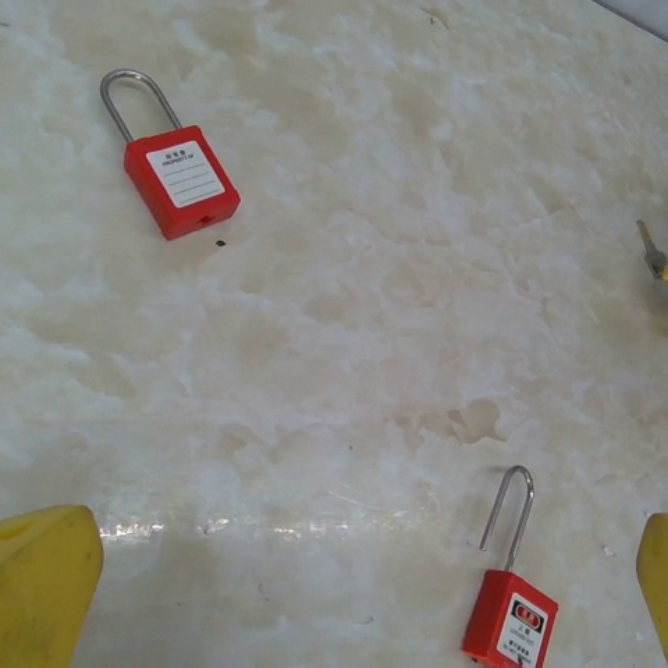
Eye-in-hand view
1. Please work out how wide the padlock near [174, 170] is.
0.042 metres
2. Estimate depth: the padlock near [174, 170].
0.263 metres
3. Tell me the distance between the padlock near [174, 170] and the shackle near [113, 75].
0.065 metres
